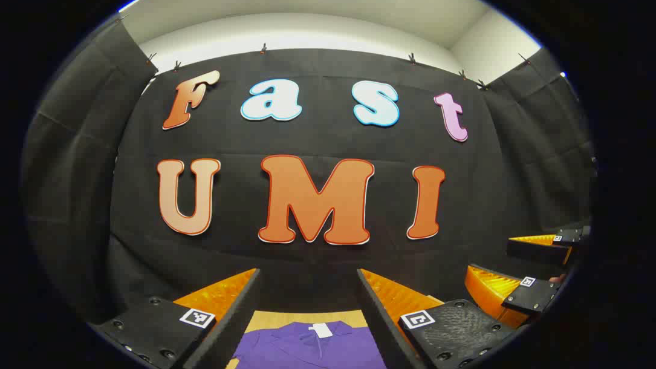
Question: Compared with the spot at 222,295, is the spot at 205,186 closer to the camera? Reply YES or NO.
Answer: NO

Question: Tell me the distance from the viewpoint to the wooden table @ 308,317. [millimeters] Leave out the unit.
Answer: 627

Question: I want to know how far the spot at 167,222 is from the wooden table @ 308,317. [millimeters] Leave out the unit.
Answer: 740

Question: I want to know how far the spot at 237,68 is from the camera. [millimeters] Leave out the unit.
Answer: 700

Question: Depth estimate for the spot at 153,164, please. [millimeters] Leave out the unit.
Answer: 590

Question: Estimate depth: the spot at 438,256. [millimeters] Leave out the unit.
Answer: 653

